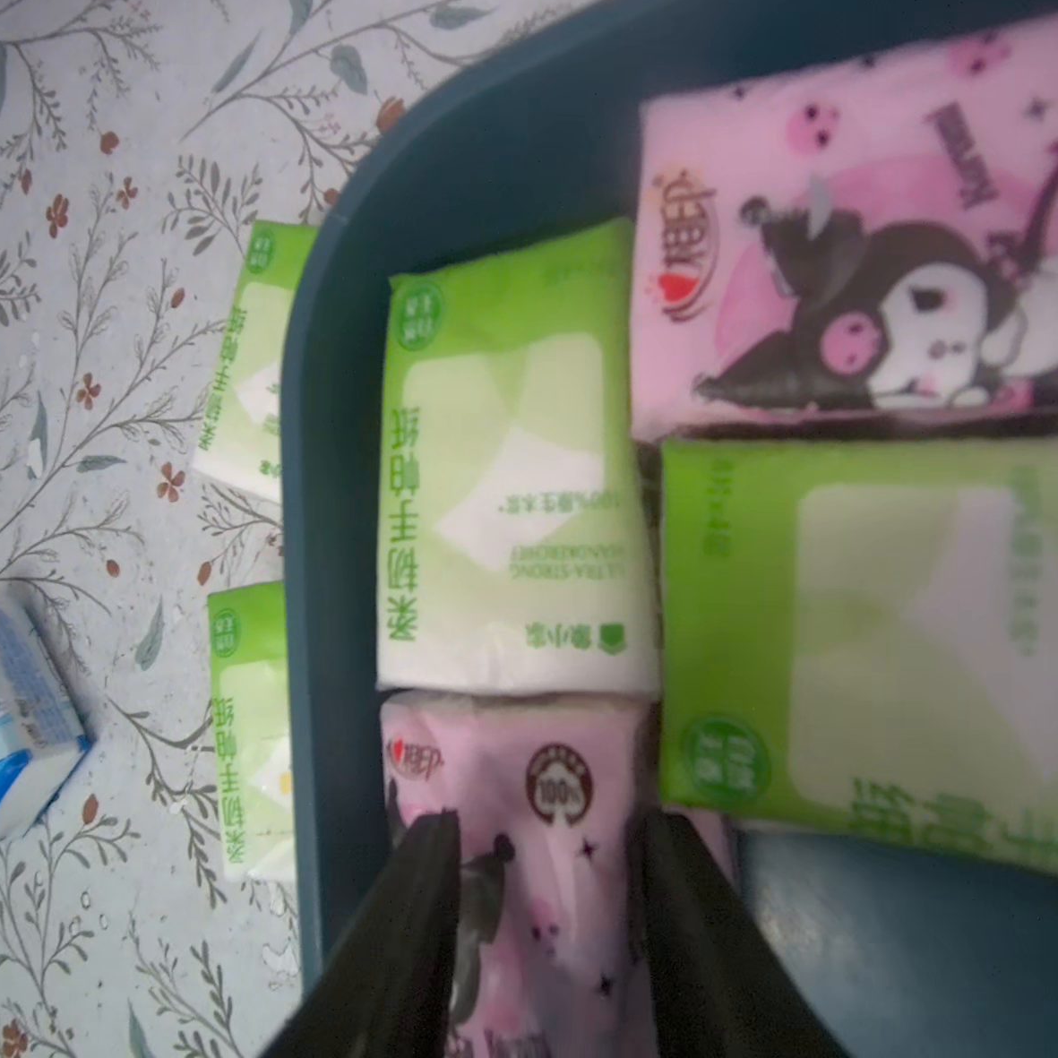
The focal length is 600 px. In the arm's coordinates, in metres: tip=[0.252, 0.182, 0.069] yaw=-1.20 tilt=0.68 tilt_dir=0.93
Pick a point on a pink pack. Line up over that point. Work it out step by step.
Pink pack: at (489, 747)
Going straight down, the gripper lands at: (552, 852)
Error right in the image ≈ -0.009 m
Error up in the image ≈ 0.016 m
Image right, in the arm's axes = (cos(yaw), sin(yaw)) = (cos(-1.20), sin(-1.20)) = (0.362, -0.932)
Image up, in the arm's axes = (-sin(yaw), cos(yaw)) = (0.932, 0.362)
Move = error right × image right + error up × image up = -0.009 × (0.362, -0.932) + 0.016 × (0.932, 0.362) = (0.012, 0.014) m
Goal = tip + move = (0.252, 0.182) + (0.012, 0.014) = (0.264, 0.196) m
Length of the move = √(0.012² + 0.014²) = 0.018 m
Lined up already (within 0.02 m)? 0.018 < 0.02, so yes
